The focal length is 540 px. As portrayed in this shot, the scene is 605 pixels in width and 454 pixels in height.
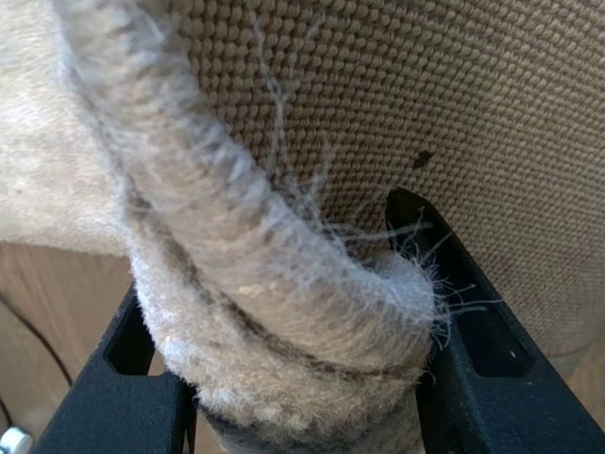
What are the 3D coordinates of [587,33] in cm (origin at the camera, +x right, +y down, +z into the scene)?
(6.1, -4.2, 12.4)

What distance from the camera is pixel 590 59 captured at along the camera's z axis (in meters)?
0.128

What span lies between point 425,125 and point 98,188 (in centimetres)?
46.3

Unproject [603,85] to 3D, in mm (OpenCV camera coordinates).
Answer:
(71, -33, 135)

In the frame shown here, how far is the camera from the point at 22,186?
56.3 cm

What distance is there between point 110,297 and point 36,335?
0.182 m

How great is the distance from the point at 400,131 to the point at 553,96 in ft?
0.138

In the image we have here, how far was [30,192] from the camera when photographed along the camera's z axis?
1.847 ft

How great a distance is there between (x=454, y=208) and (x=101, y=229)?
0.483 m

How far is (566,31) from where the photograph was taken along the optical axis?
12.1cm

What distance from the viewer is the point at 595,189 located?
0.504 ft

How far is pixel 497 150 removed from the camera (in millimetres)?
130

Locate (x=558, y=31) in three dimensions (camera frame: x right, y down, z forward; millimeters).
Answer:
(54, -41, 120)

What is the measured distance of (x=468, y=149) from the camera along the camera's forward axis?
0.413ft

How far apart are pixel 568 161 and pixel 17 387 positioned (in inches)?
34.49

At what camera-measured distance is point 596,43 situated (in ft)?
0.416

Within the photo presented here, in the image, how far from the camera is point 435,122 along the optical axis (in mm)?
118
